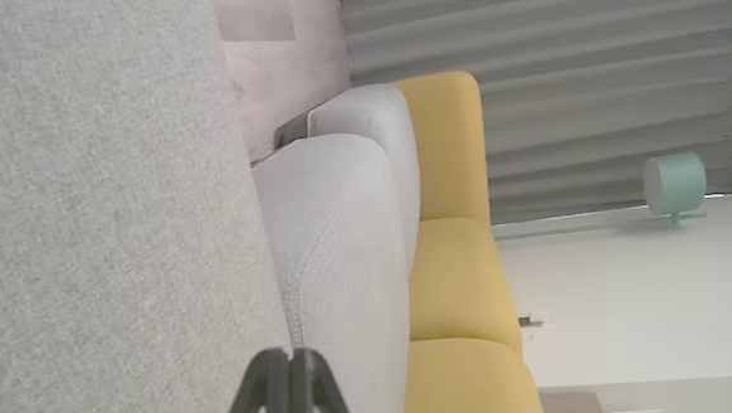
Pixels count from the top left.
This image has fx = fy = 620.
From the viewpoint of this photo, the surface at <559, 309> is 254 centimeters away.
Looking through the camera, the surface at <221, 149> is about 35 centimeters away.
A straight line from the surface at <589, 343> to the surface at <335, 121> would be 121 centimeters long.
From the viewpoint of this photo, the surface at <131, 108> is 25 centimeters away.
The distance between the camera and the surface at <581, 18> comes out to 353 centimeters.
Relative to the camera, the surface at <296, 71> sits at a depth of 227 centimeters.
The surface at <335, 121> is at a depth of 183 centimeters.
The distance between the camera and the surface at <589, 343> comes out to 223 centimeters.
